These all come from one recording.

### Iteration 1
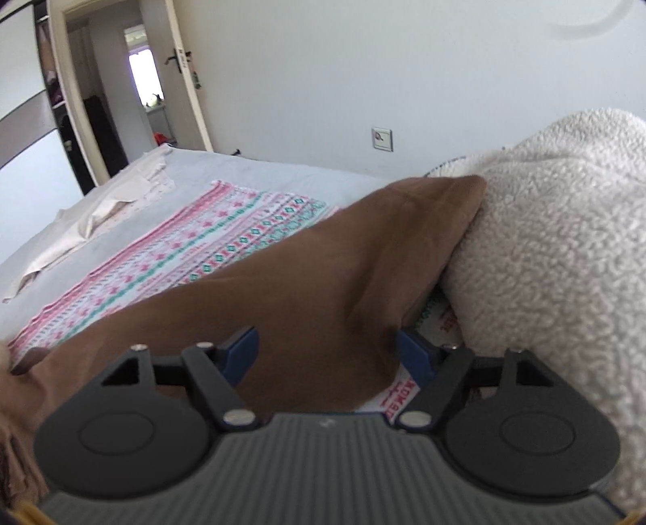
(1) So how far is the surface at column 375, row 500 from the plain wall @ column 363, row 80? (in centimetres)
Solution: The distance is about 113.3 centimetres.
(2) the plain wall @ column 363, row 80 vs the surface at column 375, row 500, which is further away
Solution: That would be the plain wall @ column 363, row 80.
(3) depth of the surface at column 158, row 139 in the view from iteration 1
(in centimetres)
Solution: The camera is 313.0 centimetres from the surface at column 158, row 139 in the view from iteration 1.
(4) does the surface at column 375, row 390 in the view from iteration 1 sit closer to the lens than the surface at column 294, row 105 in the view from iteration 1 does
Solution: yes

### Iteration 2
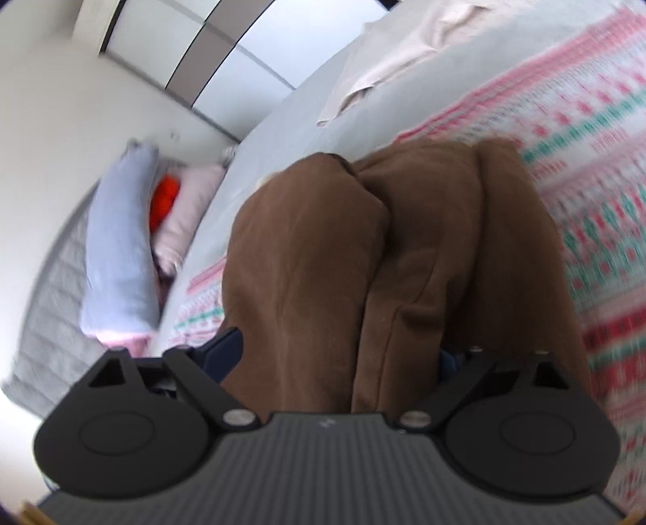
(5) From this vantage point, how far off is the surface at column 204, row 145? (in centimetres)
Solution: Maybe 216.1 centimetres.
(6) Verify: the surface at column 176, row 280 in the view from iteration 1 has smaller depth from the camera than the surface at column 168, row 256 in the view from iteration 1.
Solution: yes
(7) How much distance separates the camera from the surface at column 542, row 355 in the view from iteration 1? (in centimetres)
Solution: Approximately 9.0 centimetres.
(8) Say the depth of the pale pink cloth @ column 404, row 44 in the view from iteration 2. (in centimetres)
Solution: It's roughly 45.4 centimetres from the lens.
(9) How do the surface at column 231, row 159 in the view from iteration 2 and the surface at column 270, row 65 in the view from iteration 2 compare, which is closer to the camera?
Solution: Going with the surface at column 231, row 159 in the view from iteration 2.
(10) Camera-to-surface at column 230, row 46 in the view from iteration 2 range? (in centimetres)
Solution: Close to 160.6 centimetres.
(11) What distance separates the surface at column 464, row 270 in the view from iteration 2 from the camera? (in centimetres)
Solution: Approximately 12.8 centimetres.
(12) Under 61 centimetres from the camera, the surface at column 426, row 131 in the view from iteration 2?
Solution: yes
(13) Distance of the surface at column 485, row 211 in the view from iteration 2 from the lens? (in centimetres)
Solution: About 14.6 centimetres from the camera.
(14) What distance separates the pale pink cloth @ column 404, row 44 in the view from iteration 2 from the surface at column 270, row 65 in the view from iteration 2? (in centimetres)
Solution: Close to 168.0 centimetres.
